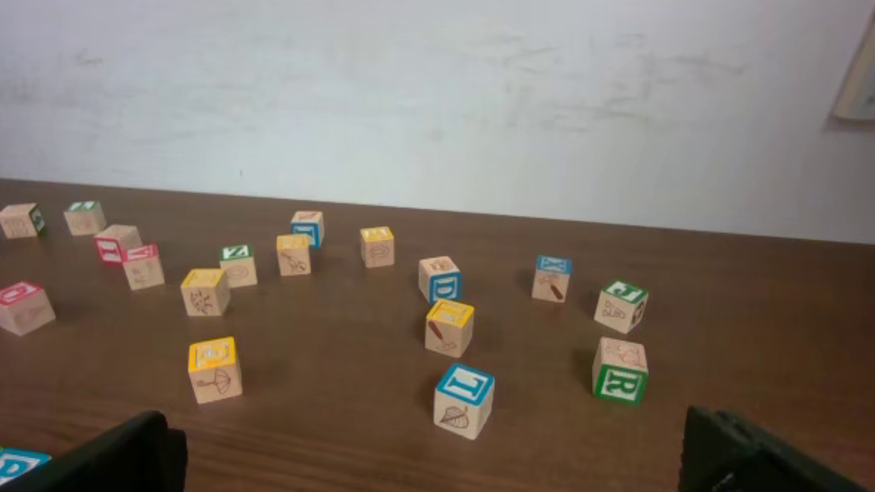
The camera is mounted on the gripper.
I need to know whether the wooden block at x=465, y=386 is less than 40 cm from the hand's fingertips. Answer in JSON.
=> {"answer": true}
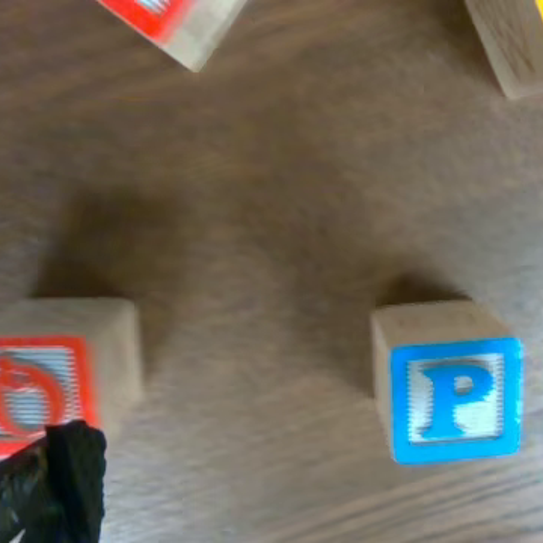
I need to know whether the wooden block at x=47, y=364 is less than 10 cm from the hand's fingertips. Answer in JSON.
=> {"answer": true}
